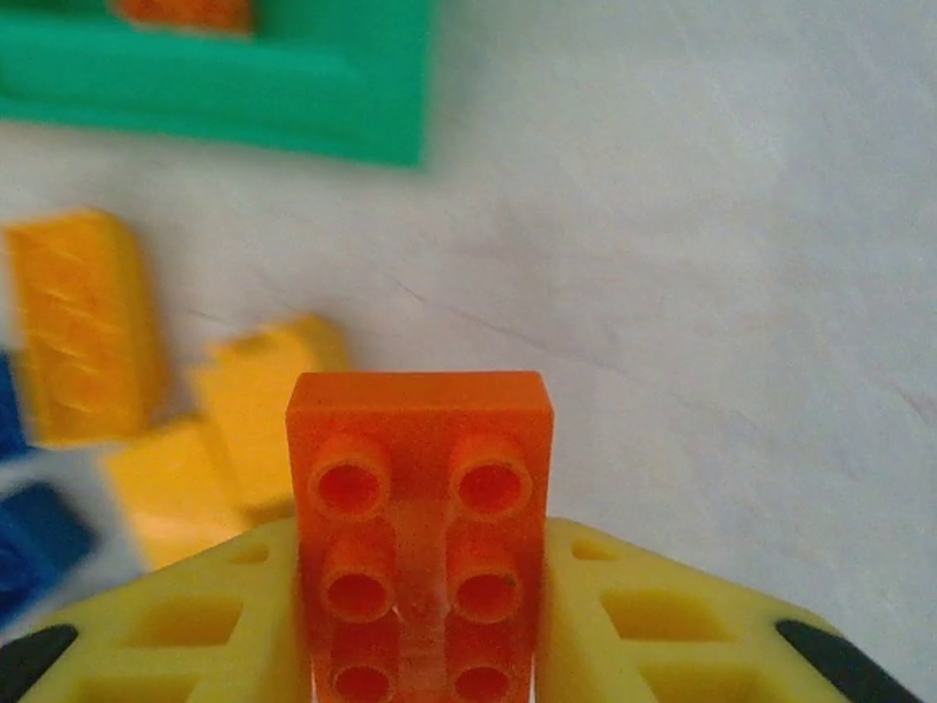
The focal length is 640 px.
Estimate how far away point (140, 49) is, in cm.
13.9
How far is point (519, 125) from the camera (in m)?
0.173
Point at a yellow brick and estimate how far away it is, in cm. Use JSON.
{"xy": [96, 366], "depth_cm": 17.7}
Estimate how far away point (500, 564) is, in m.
0.076
